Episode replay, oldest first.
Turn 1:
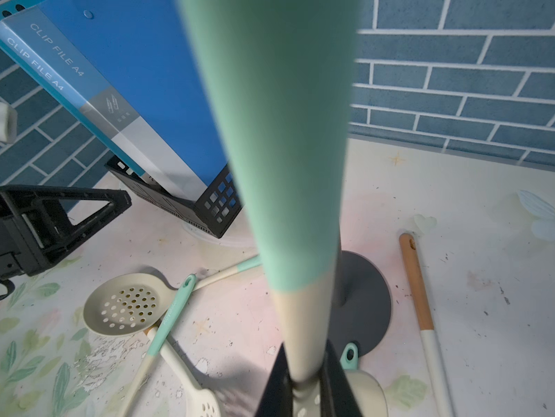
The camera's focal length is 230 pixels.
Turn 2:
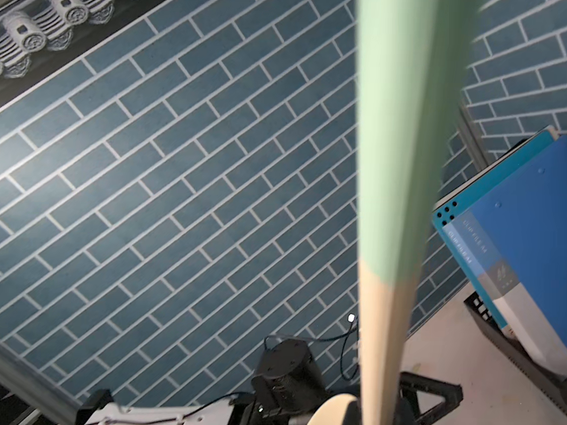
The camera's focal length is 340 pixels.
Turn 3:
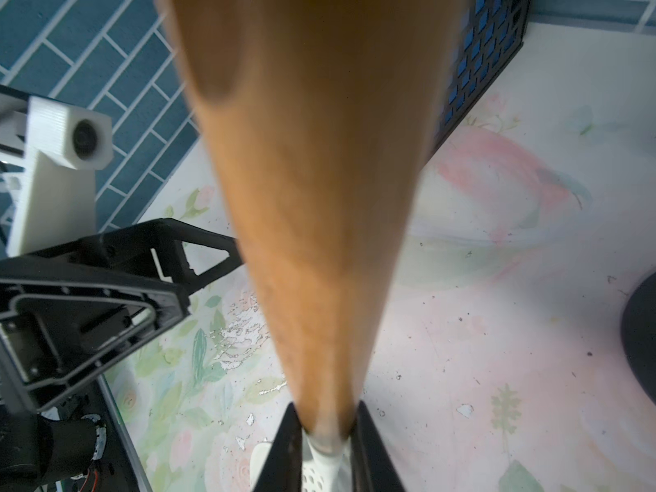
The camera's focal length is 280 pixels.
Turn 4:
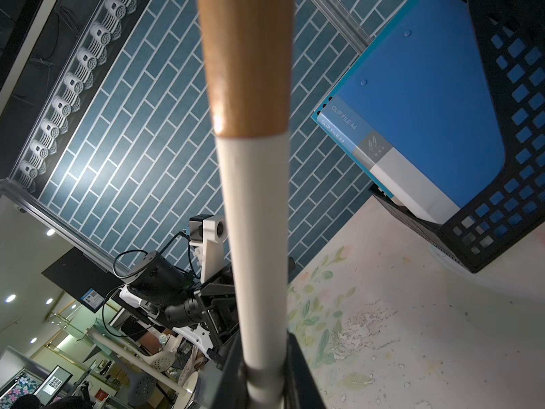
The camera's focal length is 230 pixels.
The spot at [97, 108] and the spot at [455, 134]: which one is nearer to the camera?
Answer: the spot at [455, 134]
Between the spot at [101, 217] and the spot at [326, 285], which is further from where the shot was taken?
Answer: the spot at [101, 217]
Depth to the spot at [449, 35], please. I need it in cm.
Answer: 36.3 cm
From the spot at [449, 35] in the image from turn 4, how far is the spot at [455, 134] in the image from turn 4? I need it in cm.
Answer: 13.9 cm
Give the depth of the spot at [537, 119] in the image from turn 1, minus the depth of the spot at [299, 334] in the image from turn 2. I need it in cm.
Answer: -50.2 cm
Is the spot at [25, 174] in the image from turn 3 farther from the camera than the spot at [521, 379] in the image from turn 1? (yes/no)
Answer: no
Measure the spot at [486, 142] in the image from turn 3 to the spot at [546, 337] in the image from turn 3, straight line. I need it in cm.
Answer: 20.1 cm
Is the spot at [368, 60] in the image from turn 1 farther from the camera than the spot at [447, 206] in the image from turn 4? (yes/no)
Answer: yes
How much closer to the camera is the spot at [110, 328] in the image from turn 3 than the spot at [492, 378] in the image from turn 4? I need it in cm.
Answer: 13.9 cm
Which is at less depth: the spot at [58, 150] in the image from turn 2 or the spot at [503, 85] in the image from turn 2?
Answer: the spot at [503, 85] in the image from turn 2
